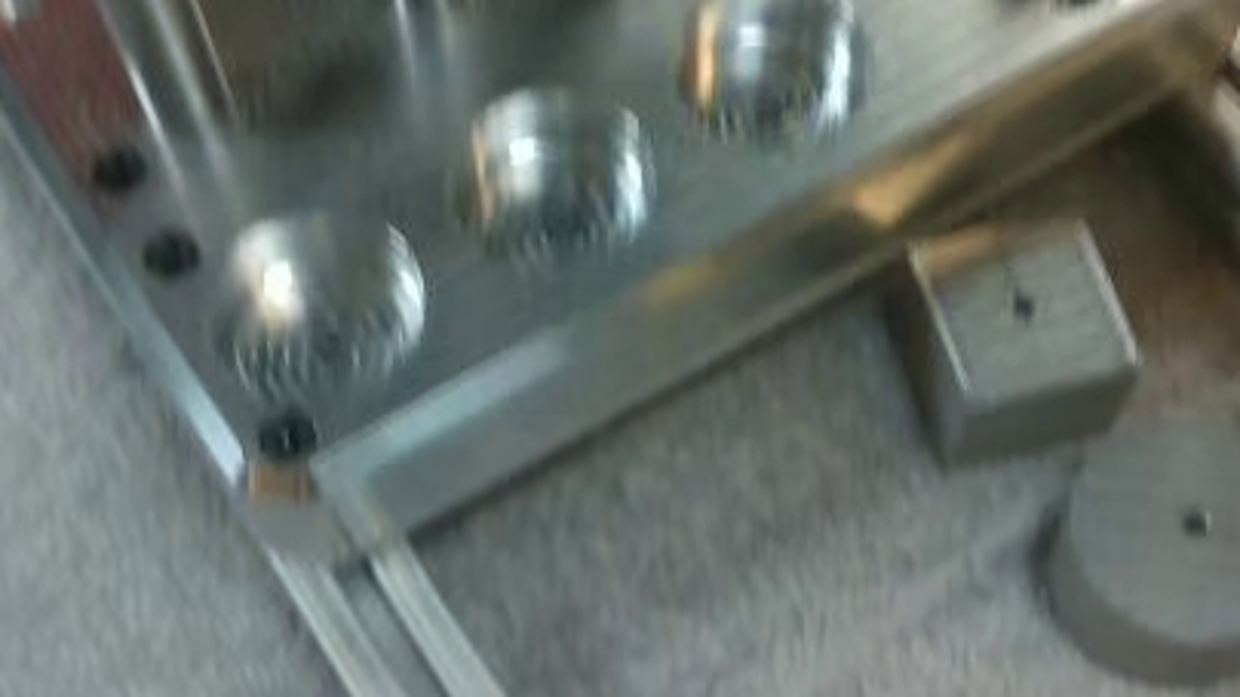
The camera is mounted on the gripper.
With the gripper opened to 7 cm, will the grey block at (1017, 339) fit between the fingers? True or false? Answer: true
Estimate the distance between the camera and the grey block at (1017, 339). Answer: 38.7 cm
